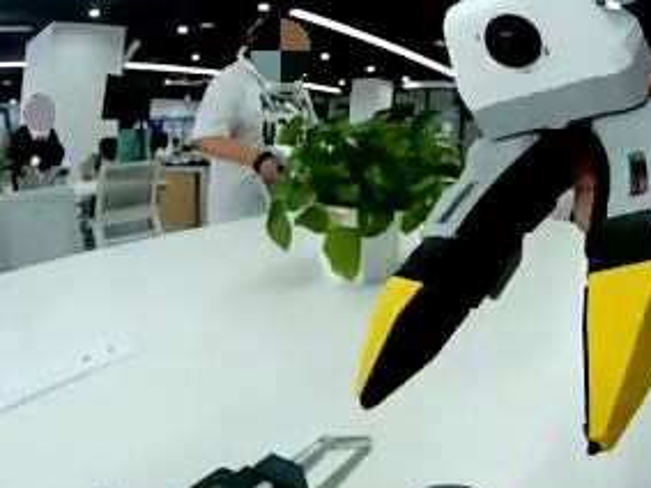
The range offset of the point at (215, 240) beyond the point at (125, 353) is 71.3 cm.
The range offset of the point at (412, 408) beyond the point at (380, 330) is 26.1 cm.
The range offset of the point at (100, 210) beyond the point at (215, 438) is 222.5 cm.
A straight line from the point at (215, 240) to the point at (125, 353) would be 72.7 cm long.
The 3D distance between the point at (412, 408) and the point at (215, 438) comes to 18.5 cm.
Seen from the camera, the point at (613, 222) lies at a depth of 12.8 cm.
